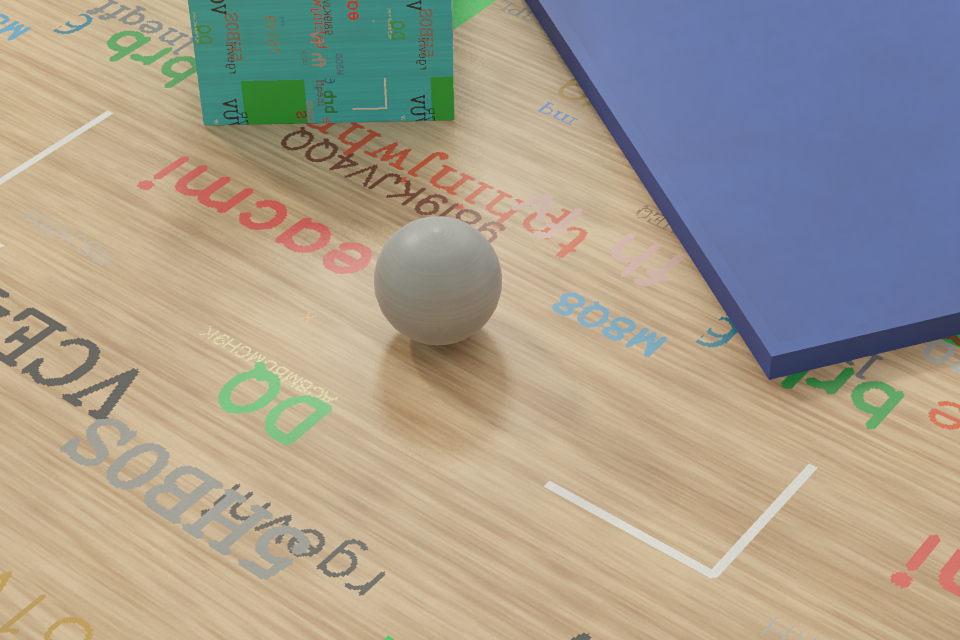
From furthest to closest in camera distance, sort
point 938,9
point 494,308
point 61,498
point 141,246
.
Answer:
point 938,9 > point 141,246 > point 494,308 > point 61,498

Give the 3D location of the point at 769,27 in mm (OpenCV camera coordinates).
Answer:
(118, -119, 799)

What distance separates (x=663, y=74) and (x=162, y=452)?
0.883 feet

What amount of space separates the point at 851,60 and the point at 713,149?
0.084 m

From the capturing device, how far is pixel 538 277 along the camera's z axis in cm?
68.6

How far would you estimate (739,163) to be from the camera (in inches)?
28.71

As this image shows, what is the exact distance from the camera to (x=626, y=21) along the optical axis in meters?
0.803

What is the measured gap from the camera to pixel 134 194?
724mm

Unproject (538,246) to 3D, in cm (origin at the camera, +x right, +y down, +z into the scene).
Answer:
(2.1, -2.6, 69.9)

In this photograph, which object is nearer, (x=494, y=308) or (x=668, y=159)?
(x=494, y=308)

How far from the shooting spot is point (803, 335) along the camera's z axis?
65.6 cm

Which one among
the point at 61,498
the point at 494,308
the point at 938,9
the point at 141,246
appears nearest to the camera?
the point at 61,498

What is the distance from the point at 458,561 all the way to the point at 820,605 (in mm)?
107

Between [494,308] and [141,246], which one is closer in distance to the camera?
[494,308]

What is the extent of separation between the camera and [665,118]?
0.751 meters

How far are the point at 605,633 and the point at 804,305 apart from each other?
0.159 m

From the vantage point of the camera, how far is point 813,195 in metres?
0.714

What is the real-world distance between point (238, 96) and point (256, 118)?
12 millimetres

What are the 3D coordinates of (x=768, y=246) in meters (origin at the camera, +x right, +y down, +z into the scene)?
(0.102, -0.026, 0.692)

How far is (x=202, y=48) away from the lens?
2.403 feet

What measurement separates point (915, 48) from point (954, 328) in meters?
0.171

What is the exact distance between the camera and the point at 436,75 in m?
0.743
